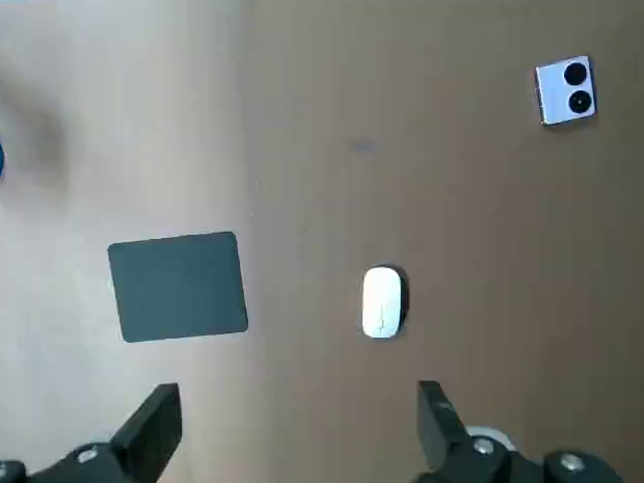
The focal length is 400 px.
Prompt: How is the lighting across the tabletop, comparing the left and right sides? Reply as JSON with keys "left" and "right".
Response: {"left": "brighter", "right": "darker"}

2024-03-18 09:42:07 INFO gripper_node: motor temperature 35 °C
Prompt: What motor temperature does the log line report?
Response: The log line reports a motor temperature of 35 °C.

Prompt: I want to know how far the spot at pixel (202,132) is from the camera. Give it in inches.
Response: 24.2 inches.

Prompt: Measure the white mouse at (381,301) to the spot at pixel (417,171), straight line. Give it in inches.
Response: 8.1 inches.

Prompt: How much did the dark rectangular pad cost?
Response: Can't tell from the photo.

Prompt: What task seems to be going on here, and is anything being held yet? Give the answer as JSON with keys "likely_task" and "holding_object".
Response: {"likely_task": "robot picking up or arranging items on a table, though the exact goal is unclear", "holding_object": false}

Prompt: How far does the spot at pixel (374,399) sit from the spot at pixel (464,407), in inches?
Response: 5.8 inches.

